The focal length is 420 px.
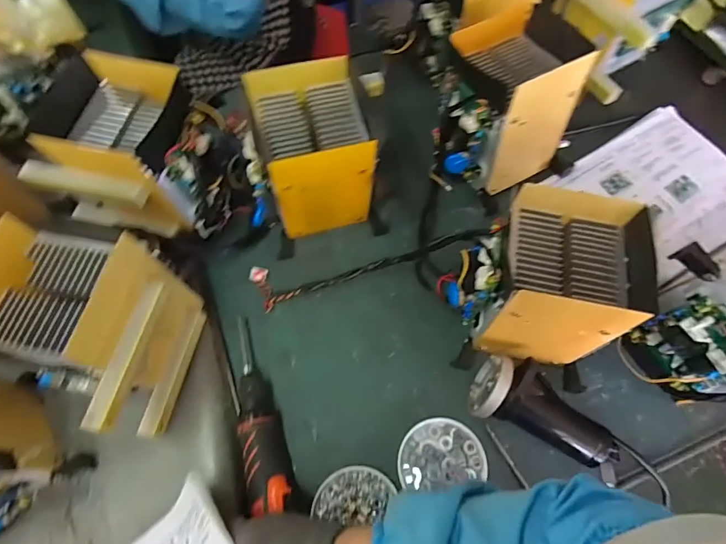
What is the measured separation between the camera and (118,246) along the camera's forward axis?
0.390m

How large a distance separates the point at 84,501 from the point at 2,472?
4.49 inches

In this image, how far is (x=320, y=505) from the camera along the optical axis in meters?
0.455

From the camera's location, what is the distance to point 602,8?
1.956ft

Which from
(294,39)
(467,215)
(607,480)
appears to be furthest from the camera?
(294,39)

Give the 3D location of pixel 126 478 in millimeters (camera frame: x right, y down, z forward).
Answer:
(-262, 230, 471)

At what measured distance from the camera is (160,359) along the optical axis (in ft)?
1.571

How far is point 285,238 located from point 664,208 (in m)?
0.573

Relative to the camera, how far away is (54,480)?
46.7 cm

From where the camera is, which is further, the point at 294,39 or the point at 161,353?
the point at 294,39

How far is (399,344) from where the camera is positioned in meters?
0.541

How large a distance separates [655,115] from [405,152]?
43.1 cm

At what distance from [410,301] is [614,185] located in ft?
1.236

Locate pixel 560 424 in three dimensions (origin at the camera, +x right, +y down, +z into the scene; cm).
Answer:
(22.2, 17.1, 46.6)

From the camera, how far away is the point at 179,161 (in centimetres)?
49.5

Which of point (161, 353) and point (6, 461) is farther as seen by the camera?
point (161, 353)

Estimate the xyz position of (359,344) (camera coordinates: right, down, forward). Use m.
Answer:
(-0.004, 0.094, 0.541)

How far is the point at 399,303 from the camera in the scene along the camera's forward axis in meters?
0.564

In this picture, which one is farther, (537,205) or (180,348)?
(180,348)

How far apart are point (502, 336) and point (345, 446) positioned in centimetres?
22.5

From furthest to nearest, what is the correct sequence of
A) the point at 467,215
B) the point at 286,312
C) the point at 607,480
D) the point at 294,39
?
1. the point at 294,39
2. the point at 467,215
3. the point at 286,312
4. the point at 607,480

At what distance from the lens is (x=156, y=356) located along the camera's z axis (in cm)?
47.4

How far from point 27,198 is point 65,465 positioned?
338 mm
